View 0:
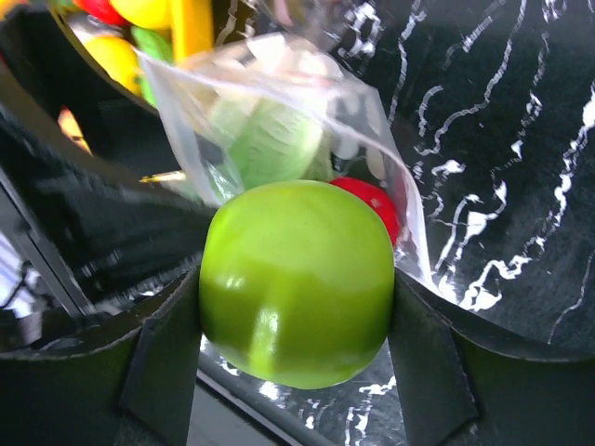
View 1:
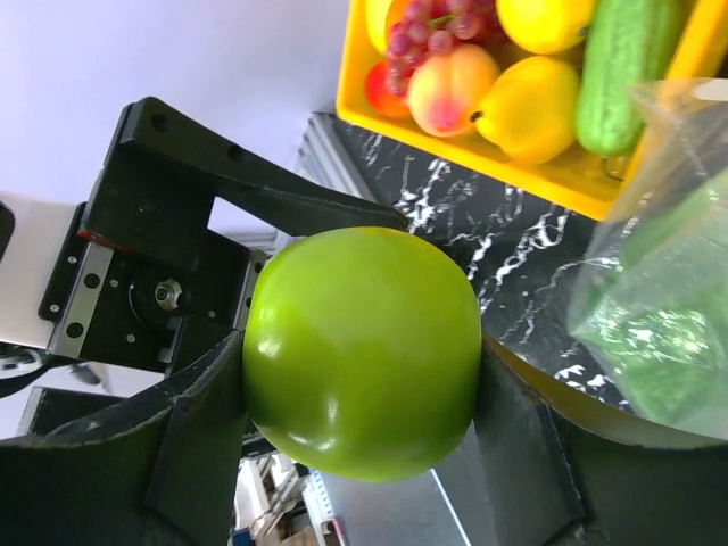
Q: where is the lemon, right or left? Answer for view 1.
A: Right
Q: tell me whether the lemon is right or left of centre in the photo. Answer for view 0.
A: Left
